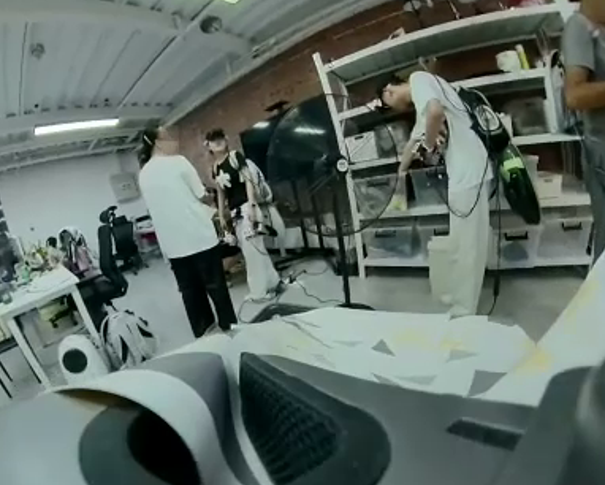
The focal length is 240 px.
point (270, 276) range from camera - 2.24 metres
depth gap point (377, 83) vs point (108, 333) - 0.87 metres
range to point (68, 76) - 1.48 metres
point (138, 290)-point (57, 286) closer to camera - Point (57, 286)
direct distance point (138, 290)–point (57, 286) - 1.83 metres
point (358, 295) observed depth - 2.16 metres
real distance point (68, 76) to point (358, 295) - 3.84 metres
